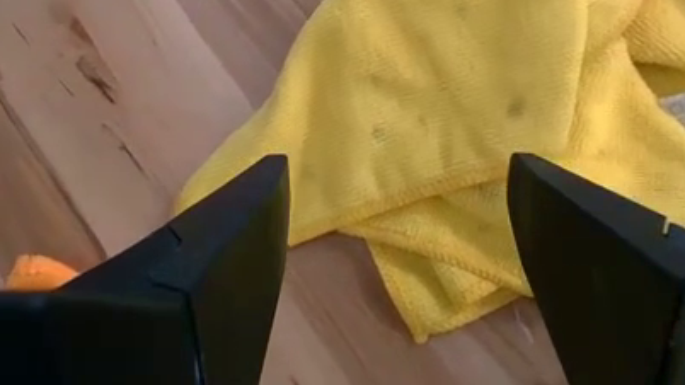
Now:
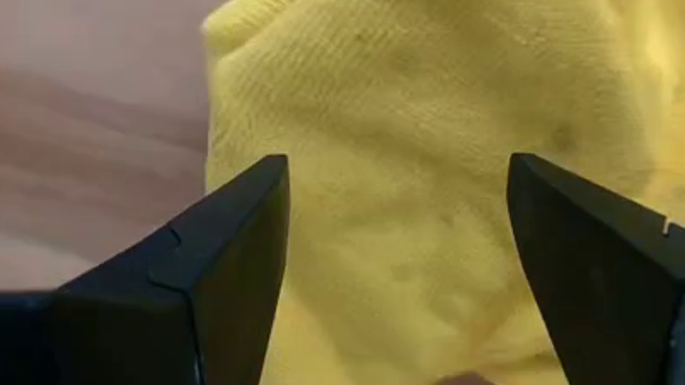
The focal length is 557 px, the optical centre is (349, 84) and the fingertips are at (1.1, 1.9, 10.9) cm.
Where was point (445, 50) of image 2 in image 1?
[487, 16]
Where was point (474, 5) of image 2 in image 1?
out of view
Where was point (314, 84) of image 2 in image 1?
out of view
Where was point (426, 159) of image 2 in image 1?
[437, 72]
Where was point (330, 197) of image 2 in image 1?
[372, 56]
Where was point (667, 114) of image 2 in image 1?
[584, 156]
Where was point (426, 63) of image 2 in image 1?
[472, 17]
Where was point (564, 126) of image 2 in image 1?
[519, 99]
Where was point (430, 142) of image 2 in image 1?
[445, 65]
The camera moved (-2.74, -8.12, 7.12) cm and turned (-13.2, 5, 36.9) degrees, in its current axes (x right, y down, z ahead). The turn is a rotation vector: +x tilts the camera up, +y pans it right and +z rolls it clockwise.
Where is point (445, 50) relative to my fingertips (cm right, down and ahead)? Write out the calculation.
In image 1: (487, 16)
Lens distortion: small
Without the rotation = (487, 16) rotated by (13.2, -5, -36.9) degrees = (334, -170)
Disparity in y = -170 - 50 = -220 px
Pixels from centre = -170 - 84 = -254 px
Depth = (focal length × move down - pixels from centre × move ahead) / disparity = (557 × (-8.12) - (-254) × 7.12) / (-220) = (-4522.84 - (-1808.48)) / (-220) = -2714.36 / (-220) = 12.3 cm
Right of the camera = (x - centre x) × depth / focal length = (445 - 349) × 12.3 / 557 = 2.1 cm
Down from the camera = (y - centre y) × depth / focal length = (50 - 84) × 12.3 / 557 = -0.8 cm
Offset = (right, down, depth) - fingertips = (2.1, -0.8, 12.3) - (1.1, 1.9, 10.9) = (1.0, -2.7, 1.4) cm
Between the fingers? no
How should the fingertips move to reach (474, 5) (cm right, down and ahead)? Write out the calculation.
In image 1: out of view, so can't triangulate
Estimated depth ≈ 11.8 cm
Right of the camera = (x - centre x) × depth / focal length = (474 - 349) × 11.8 / 557 = 2.6 cm
Down from the camera = (y - centre y) × depth / focal length = (5 - 84) × 11.8 / 557 = -1.7 cm
Offset = (right, down, depth) - fingertips = (2.6, -1.7, 11.8) - (1.1, 1.9, 10.9) = (1.5, -3.6, 0.9) cm
Between the fingers? no
